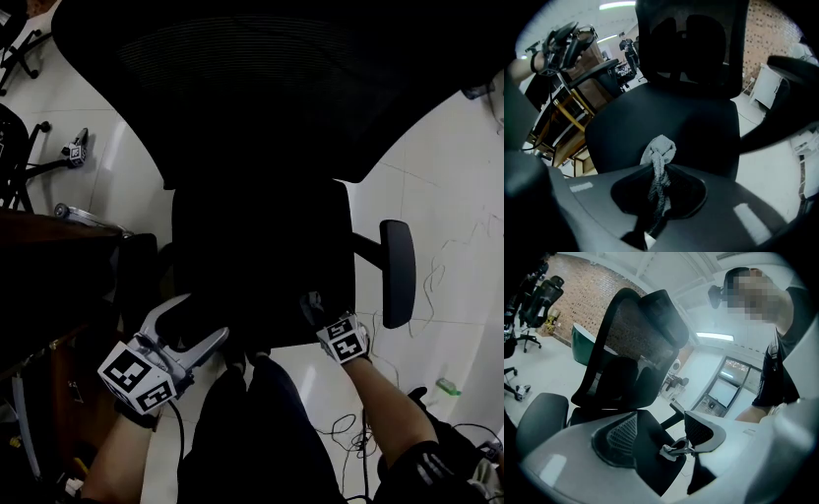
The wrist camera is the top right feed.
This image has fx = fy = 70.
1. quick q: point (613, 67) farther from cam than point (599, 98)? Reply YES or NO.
YES
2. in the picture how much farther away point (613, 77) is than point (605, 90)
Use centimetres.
Something like 30.7cm.
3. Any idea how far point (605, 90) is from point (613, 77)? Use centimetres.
It's about 52.5cm.
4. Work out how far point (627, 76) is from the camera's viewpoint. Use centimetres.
Estimated at 94.9cm.
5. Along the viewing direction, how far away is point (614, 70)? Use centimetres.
About 75.9cm from the camera.
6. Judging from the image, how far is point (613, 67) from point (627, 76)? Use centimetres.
My estimate is 25.6cm.
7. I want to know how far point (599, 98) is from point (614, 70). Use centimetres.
It comes to 57.9cm.
